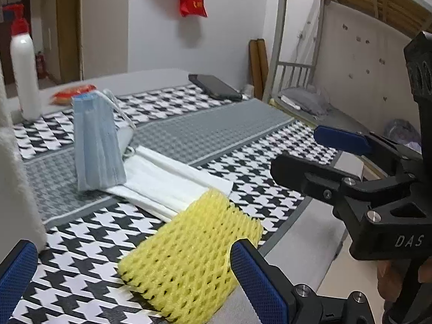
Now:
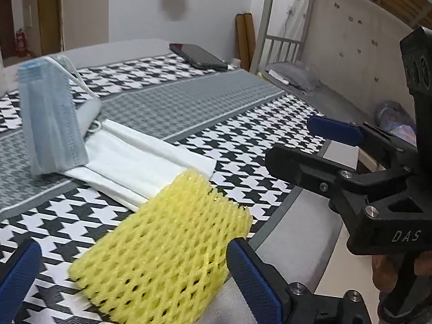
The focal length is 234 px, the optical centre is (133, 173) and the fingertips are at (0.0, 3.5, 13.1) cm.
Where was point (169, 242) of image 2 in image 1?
[197, 244]
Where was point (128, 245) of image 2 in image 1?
[166, 246]
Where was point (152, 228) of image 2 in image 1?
[184, 233]
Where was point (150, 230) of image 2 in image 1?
[182, 235]
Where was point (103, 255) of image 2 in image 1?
[147, 253]
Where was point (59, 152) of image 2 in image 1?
[103, 172]
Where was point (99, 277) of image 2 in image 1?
[143, 270]
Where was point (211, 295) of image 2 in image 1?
[231, 287]
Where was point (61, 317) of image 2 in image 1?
[108, 306]
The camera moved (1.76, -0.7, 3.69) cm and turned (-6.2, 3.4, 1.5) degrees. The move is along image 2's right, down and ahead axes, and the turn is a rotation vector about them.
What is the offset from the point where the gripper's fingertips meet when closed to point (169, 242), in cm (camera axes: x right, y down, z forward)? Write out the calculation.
Same point in image 1: (197, 244)
Lens distortion: too large to triangulate
Depth ≈ 13.0 cm
Right of the camera ≈ 2.1 cm
Down from the camera ≈ 4.0 cm
Offset = (right, down, depth) - fingertips = (2.1, 4.0, 13.0) - (0.0, 3.5, 13.1) = (2.1, 0.5, -0.1) cm
Between the fingers? maybe
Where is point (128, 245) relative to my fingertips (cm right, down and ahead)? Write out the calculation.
Same point in image 1: (166, 246)
Lens distortion: small
Corrected for the turn = (166, 246) rotated by (6.2, -3.4, -1.5) degrees = (153, 218)
Parallax in y = 218 - 245 = -27 px
Pixels from centre = 218 - 173 = 45 px
Depth = (focal length · move down - pixels from centre · move ahead) / parallax = (234 · (-0.7) - 45 · 3.69) / (-27) = (-163.8 - 166.05) / (-27) = -329.85 / (-27) = 12.2 cm
Right of the camera ≈ -0.3 cm
Down from the camera ≈ 3.9 cm
Offset = (right, down, depth) - fingertips = (-0.3, 3.9, 12.2) - (0.0, 3.5, 13.1) = (-0.3, 0.4, -0.9) cm
Between the fingers? yes
